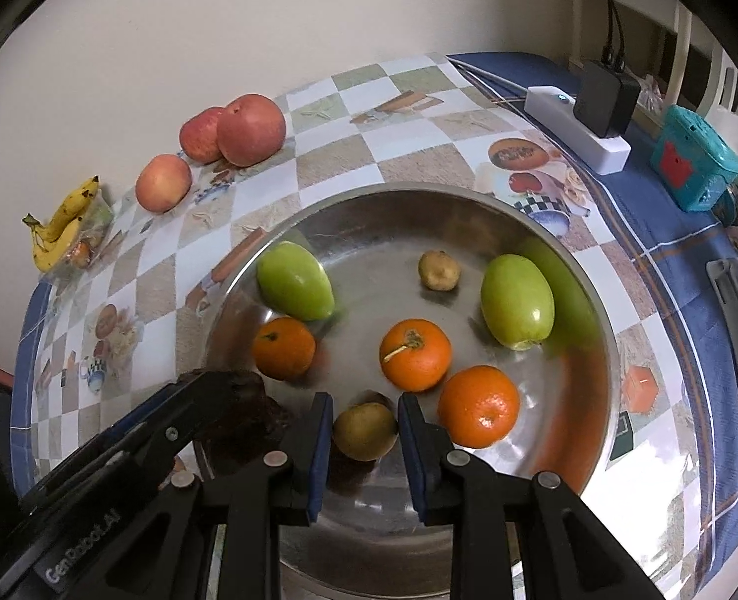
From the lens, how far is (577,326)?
132mm

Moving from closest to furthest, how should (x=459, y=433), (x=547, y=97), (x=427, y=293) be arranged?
(x=459, y=433)
(x=427, y=293)
(x=547, y=97)

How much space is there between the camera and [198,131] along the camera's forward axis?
0.909 ft

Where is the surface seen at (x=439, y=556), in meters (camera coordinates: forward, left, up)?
(0.107, -0.036, -0.124)

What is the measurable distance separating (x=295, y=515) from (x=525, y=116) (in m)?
0.354

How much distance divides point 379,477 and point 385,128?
278mm

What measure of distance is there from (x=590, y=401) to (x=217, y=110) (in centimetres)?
43.6

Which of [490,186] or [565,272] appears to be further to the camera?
[490,186]

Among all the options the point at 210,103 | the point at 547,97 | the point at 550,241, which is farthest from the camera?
the point at 210,103

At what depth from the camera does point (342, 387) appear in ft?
0.550

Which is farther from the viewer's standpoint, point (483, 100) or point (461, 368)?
point (483, 100)

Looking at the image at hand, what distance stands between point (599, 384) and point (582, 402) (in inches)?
0.54

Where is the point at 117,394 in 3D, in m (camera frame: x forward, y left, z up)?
(0.205, 0.239, -0.084)

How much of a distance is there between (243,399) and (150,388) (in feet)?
0.469

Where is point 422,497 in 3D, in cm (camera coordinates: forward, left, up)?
(6.6, -1.4, -5.0)

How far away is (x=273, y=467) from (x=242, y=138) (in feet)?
0.938

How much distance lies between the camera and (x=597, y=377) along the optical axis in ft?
0.375

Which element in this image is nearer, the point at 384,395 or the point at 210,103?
the point at 384,395

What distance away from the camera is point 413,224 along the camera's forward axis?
7.43 inches

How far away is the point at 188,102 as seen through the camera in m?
0.314

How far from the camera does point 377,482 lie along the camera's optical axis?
14.1 cm

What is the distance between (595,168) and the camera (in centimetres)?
19.5

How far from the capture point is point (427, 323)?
0.476 feet
